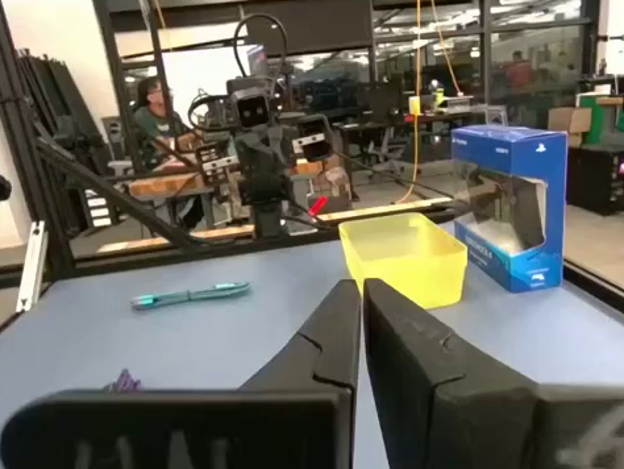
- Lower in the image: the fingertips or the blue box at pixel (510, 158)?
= the fingertips
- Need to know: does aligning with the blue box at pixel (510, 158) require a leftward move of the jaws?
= no
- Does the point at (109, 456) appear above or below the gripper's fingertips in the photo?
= below
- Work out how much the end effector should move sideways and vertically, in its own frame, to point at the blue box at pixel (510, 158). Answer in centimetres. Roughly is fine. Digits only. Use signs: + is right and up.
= (19, -4)
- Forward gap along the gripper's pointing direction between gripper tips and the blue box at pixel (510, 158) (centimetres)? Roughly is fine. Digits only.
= 36
